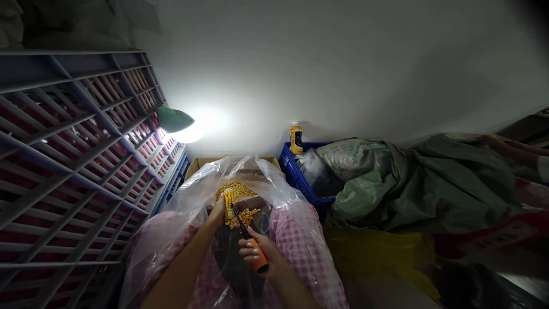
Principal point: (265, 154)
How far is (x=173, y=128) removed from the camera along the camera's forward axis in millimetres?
399

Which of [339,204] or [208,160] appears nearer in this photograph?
[339,204]

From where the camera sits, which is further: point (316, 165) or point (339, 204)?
point (316, 165)

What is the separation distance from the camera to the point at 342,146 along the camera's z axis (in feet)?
2.115

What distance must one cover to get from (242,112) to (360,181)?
0.648 m

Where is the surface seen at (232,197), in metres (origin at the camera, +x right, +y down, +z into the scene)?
(-0.110, 0.192, 0.449)

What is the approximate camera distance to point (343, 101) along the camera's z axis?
714mm

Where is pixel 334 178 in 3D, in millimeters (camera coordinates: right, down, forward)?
(356, 168, 690)

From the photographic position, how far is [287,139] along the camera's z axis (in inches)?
31.20

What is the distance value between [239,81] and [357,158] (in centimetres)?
69.4

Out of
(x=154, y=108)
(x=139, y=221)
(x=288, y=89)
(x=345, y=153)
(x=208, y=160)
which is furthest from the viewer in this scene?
(x=208, y=160)

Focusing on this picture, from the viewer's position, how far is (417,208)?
1.267 feet

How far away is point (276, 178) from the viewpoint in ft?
1.517

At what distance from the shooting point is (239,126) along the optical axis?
72.4 cm

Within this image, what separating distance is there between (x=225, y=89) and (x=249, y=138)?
0.334 m

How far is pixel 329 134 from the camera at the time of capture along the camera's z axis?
81.6 cm

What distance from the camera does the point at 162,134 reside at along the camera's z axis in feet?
1.483

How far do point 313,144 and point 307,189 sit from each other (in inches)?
16.16

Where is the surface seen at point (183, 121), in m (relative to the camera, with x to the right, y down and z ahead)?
(-0.248, -0.131, 0.410)

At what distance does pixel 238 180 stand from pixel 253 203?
287mm

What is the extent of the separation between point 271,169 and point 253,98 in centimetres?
47.9

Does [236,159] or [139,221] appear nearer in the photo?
[139,221]

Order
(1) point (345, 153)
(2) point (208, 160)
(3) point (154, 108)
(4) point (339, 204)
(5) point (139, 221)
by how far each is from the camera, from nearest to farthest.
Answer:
(5) point (139, 221)
(3) point (154, 108)
(4) point (339, 204)
(1) point (345, 153)
(2) point (208, 160)
